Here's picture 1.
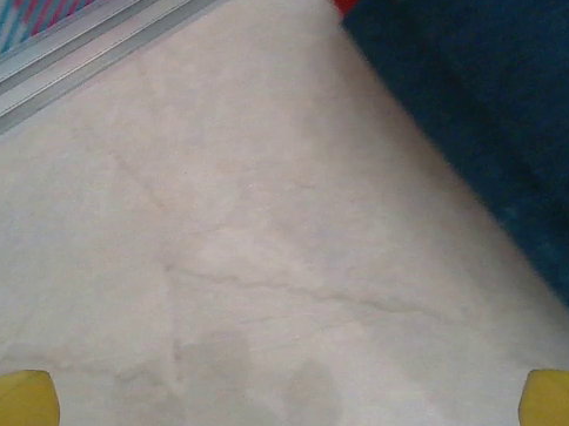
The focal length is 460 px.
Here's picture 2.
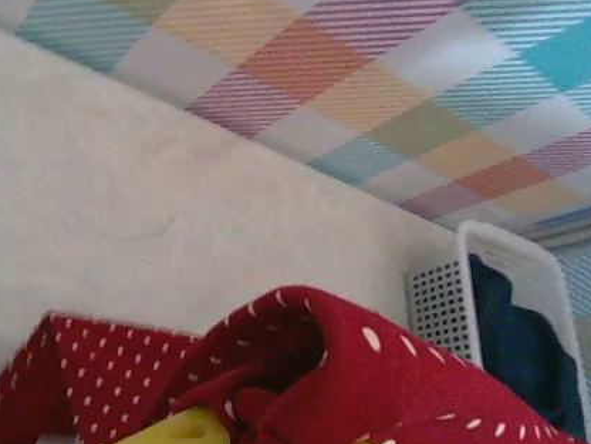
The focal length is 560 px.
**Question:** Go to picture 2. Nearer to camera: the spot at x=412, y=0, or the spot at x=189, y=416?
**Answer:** the spot at x=189, y=416

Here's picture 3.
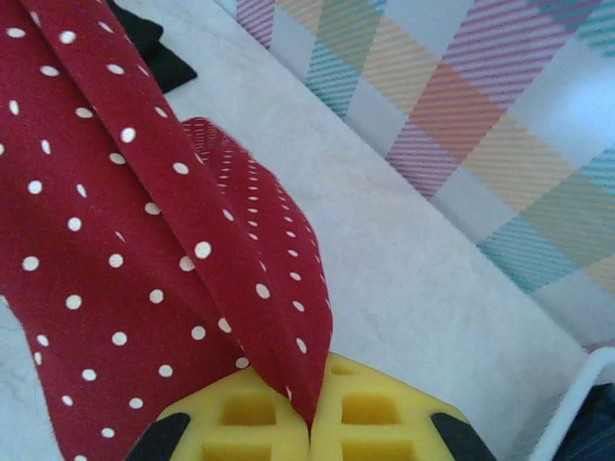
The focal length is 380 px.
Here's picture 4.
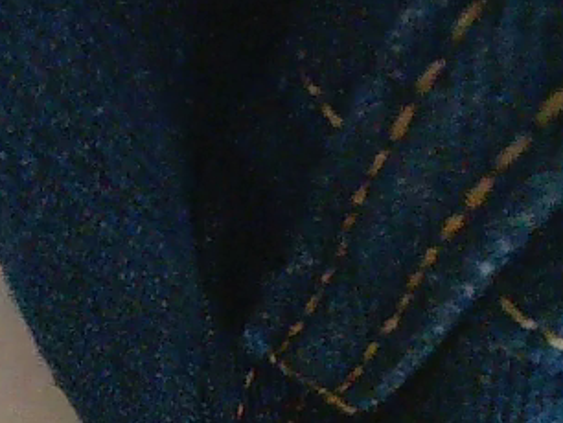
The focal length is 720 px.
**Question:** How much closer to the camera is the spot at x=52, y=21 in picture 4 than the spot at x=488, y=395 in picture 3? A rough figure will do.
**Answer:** 35 centimeters

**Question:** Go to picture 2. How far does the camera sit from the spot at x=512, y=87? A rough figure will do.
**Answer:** 55 centimeters

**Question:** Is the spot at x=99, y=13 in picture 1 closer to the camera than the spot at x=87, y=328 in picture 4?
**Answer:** no

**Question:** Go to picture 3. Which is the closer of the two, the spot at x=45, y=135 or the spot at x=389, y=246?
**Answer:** the spot at x=45, y=135

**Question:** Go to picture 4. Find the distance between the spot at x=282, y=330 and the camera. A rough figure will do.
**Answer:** 7 centimeters

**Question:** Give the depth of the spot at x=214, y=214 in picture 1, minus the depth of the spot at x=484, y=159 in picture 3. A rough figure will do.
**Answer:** -22 centimeters

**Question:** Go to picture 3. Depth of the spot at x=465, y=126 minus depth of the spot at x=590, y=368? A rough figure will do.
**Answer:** 9 centimeters

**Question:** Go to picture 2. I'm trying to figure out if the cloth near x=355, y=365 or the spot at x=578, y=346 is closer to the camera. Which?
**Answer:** the cloth near x=355, y=365

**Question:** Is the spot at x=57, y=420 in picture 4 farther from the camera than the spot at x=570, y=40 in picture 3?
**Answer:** no

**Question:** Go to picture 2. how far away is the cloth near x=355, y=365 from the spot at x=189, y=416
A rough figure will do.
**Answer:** 3 centimeters

